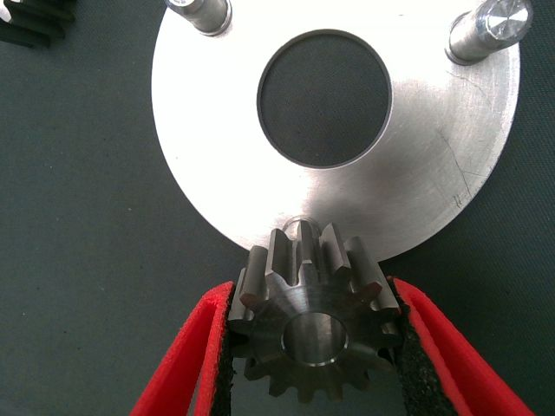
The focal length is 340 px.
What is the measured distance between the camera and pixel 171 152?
0.448 feet

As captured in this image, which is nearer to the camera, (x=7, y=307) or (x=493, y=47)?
(x=493, y=47)

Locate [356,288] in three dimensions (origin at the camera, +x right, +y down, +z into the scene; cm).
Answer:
(1.8, 1.7, 7.7)

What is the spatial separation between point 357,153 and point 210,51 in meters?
0.069

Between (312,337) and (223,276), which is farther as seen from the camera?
(223,276)

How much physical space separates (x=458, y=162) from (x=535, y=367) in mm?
103

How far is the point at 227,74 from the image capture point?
0.127 metres

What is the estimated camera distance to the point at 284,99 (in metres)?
0.133

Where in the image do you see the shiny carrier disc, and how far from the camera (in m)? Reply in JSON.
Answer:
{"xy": [216, 130], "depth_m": 0.133}

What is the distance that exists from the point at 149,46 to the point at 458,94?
121 millimetres

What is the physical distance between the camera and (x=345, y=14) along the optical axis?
11.7 centimetres

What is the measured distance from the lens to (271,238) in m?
0.095

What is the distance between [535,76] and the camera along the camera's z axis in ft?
0.396

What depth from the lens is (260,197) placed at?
137mm

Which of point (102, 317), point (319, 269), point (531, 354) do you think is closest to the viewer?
point (319, 269)

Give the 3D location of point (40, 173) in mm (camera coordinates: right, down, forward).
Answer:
(-113, -19, 155)

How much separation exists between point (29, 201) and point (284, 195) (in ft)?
0.409

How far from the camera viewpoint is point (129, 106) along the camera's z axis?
142 millimetres
